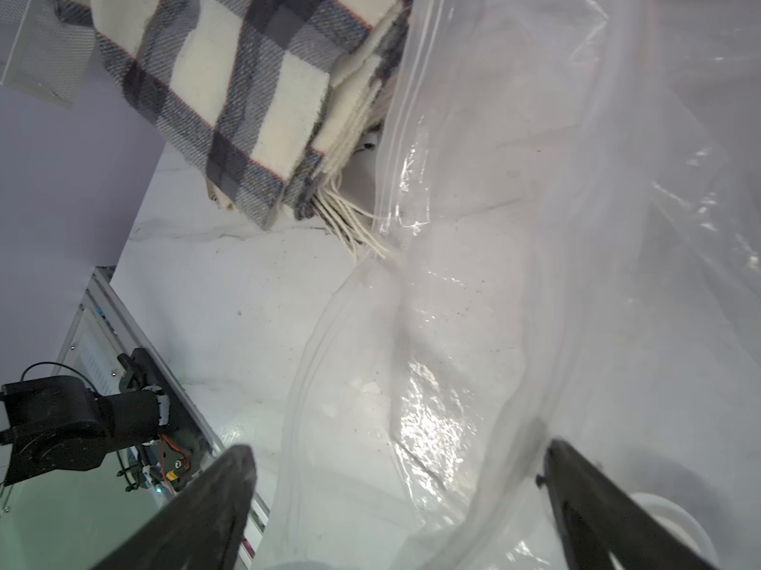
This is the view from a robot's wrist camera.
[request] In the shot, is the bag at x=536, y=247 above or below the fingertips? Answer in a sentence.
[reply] The bag at x=536, y=247 appears above the fingertips in the shot.
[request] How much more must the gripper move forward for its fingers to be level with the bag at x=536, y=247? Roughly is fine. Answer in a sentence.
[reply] Depth-wise, along the approach, the bag at x=536, y=247 lies in front of the fingers by 0.18 meters.
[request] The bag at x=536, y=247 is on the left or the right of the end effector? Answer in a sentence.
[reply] With the gripper as reference, the bag at x=536, y=247 sits to the right.
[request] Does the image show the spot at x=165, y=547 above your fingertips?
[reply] No.
